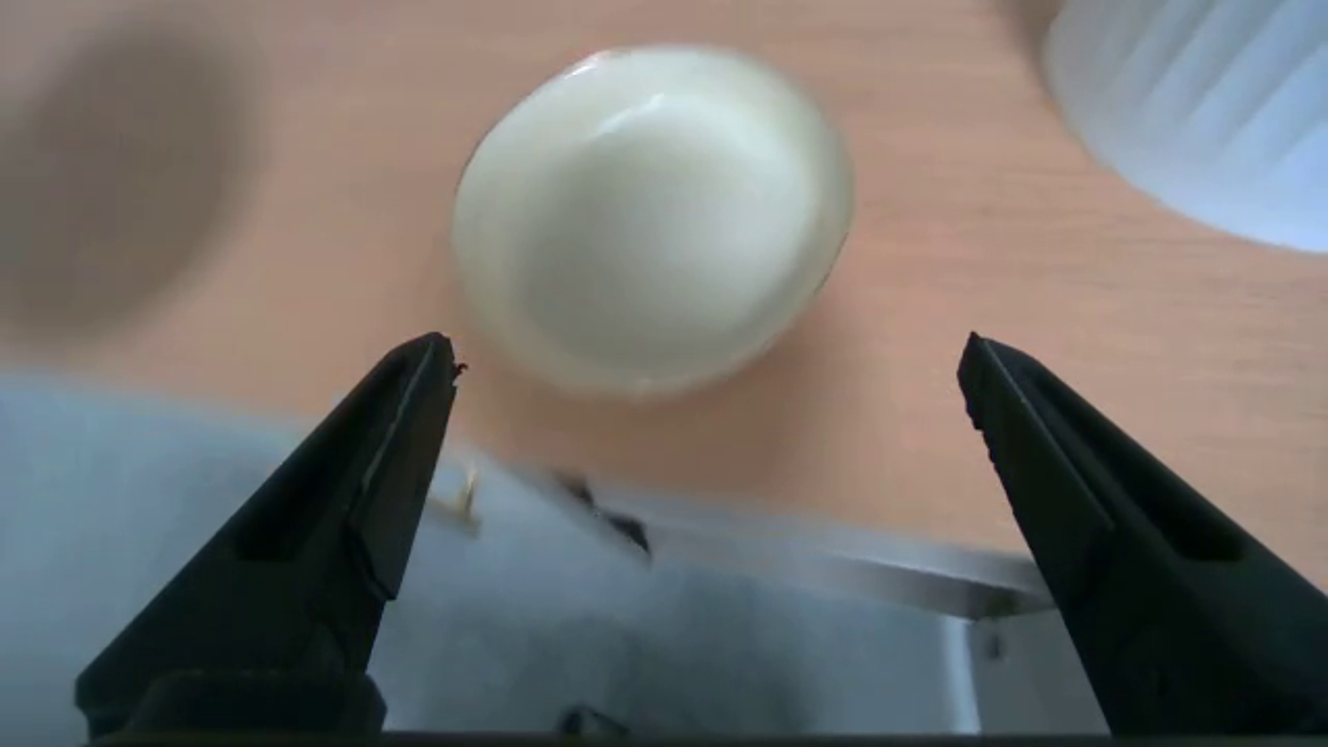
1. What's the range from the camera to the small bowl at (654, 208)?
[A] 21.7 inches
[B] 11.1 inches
B
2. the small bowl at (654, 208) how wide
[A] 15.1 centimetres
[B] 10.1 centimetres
A
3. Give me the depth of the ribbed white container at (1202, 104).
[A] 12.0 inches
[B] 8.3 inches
B
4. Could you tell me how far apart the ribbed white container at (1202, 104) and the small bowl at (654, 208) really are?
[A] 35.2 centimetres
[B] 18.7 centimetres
B
